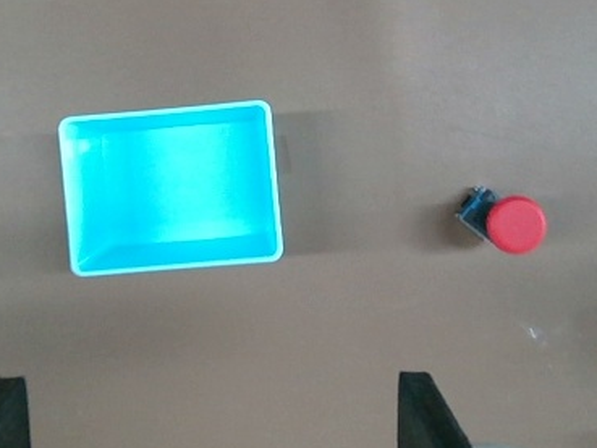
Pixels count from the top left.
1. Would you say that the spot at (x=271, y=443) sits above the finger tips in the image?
No.
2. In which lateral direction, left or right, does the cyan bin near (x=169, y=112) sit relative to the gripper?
left
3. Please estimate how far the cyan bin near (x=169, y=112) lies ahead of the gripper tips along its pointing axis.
About 0.270 metres.
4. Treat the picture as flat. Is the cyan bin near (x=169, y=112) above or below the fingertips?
The cyan bin near (x=169, y=112) appears above the fingertips in the picture.
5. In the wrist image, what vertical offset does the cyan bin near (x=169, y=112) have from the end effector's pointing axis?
The cyan bin near (x=169, y=112) is 0.066 metres up.
